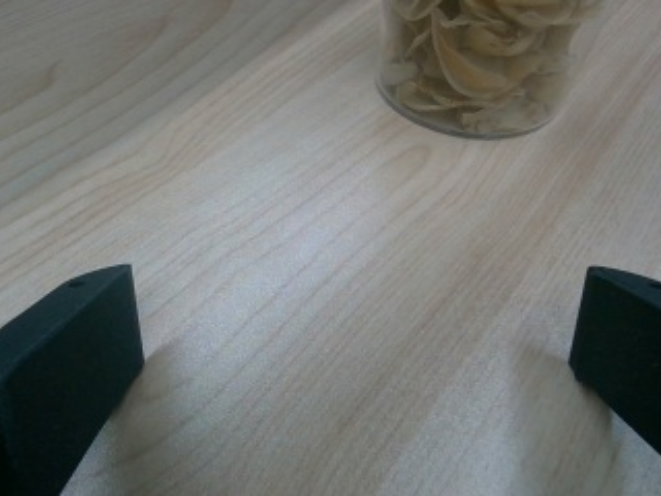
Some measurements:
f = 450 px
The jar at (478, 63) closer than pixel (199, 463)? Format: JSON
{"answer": false}

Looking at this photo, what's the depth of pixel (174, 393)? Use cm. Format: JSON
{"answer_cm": 11.4}

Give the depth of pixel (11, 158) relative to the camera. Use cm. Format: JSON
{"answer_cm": 16.5}

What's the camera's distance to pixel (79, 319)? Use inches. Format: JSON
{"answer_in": 2.8}

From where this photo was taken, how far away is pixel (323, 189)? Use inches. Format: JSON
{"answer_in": 6.3}

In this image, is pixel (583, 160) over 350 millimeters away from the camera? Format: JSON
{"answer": false}

